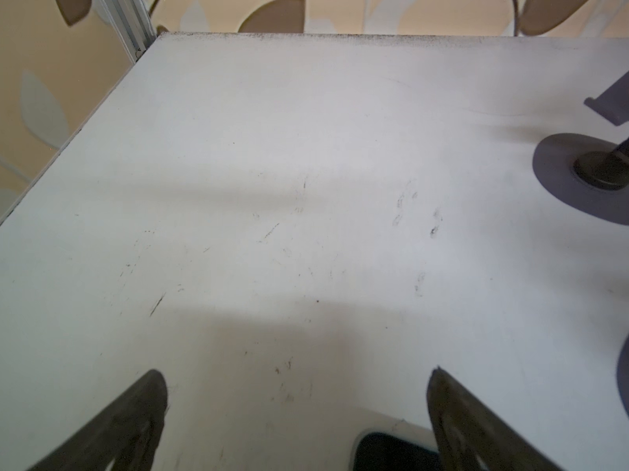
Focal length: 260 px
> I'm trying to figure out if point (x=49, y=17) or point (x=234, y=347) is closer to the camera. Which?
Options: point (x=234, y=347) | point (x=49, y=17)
point (x=234, y=347)
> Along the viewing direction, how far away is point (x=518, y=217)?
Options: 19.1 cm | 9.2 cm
19.1 cm
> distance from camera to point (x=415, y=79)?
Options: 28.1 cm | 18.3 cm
28.1 cm
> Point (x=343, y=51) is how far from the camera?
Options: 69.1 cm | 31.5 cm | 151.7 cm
31.5 cm
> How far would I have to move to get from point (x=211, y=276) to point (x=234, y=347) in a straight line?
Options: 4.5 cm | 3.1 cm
4.5 cm
